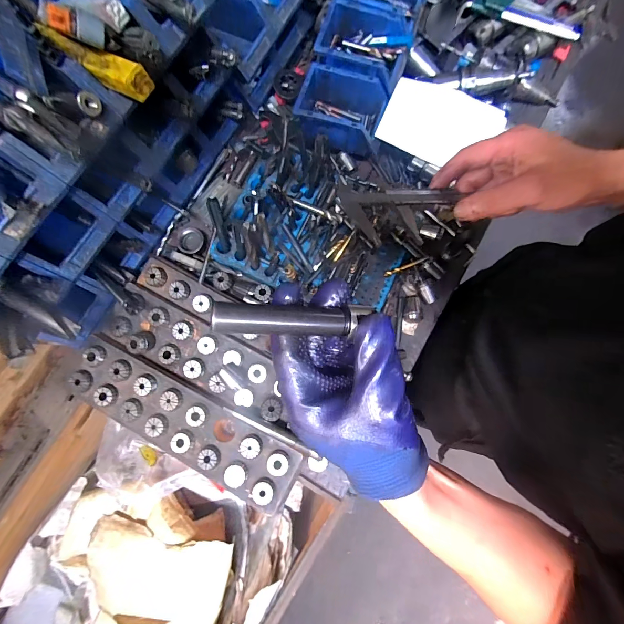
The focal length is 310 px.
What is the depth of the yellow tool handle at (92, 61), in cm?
34.8
